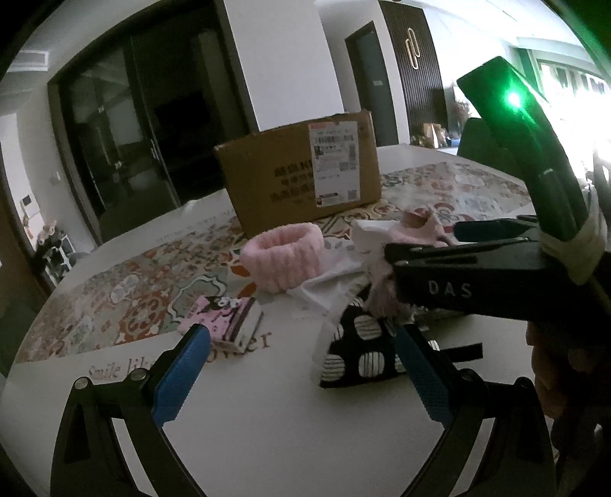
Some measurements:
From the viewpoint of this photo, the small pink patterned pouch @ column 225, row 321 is 0.19m away.
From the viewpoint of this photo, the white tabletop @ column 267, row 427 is 0.13m away.
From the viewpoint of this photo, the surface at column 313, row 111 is 1.33m away.
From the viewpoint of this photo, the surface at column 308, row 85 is 1.23m away.
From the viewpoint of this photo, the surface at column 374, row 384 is 0.14m away.
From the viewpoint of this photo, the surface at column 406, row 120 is 2.19m away.
